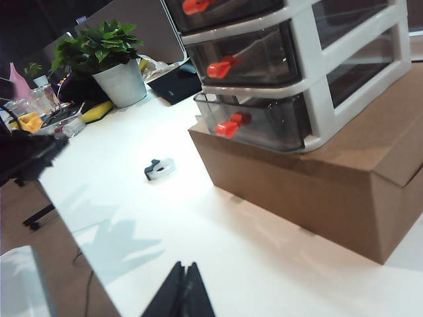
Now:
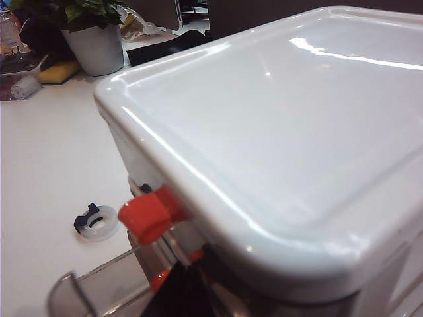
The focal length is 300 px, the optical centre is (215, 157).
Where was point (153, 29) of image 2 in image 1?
[163, 65]
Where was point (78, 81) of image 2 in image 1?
[114, 113]
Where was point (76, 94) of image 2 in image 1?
[115, 119]
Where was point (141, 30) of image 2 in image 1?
[154, 69]
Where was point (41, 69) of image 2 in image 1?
[82, 112]
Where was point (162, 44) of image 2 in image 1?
[175, 70]
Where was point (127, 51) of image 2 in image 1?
[148, 83]
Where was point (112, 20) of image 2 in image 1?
[131, 55]
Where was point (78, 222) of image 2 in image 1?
[147, 170]
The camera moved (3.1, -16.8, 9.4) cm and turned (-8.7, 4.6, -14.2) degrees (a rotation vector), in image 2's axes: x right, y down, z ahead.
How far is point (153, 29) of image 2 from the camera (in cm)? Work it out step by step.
Same point in image 1: (163, 65)
Lens distortion: small
With the camera's turn undone = (163, 65) rotated by (8.7, -4.6, 14.2) degrees = (166, -3)
Disparity in y = -3 - 29 = -32 px
Pixels from centre = -3 - 157 = -160 px
Depth = (focal length * move down - pixels from centre * move ahead) / disparity = (300 * (-16.8) - (-160) * 9.4) / (-32) = (-5040 - (-1504)) / (-32) = -3536 / (-32) = 110.5 cm
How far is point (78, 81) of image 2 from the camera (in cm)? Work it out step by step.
Same point in image 1: (114, 113)
Lens distortion: small
With the camera's turn undone = (114, 113) rotated by (8.7, -4.6, 14.2) degrees = (103, 35)
Disparity in y = 35 - 81 = -46 px
Pixels from centre = 35 - 157 = -122 px
Depth = (focal length * move down - pixels from centre * move ahead) / disparity = (300 * (-16.8) - (-122) * 9.4) / (-46) = (-5040 - (-1146.8)) / (-46) = -3893.2 / (-46) = 84.6 cm
